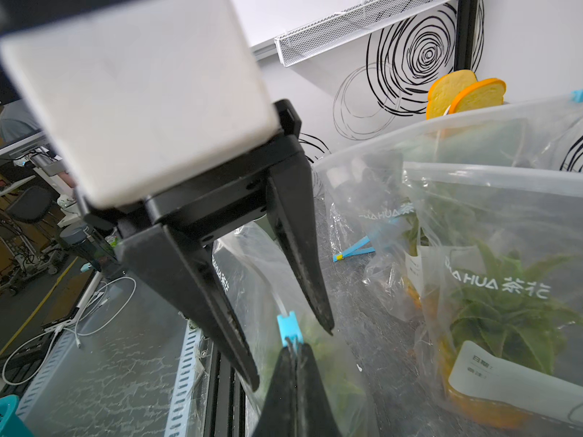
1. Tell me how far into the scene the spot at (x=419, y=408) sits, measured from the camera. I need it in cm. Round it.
32
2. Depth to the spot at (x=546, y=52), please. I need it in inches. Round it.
19
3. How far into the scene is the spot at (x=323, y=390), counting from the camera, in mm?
70
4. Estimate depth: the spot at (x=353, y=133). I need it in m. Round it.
0.74
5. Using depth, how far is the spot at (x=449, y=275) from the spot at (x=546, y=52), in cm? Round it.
59
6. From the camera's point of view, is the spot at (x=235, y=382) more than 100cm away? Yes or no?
No.
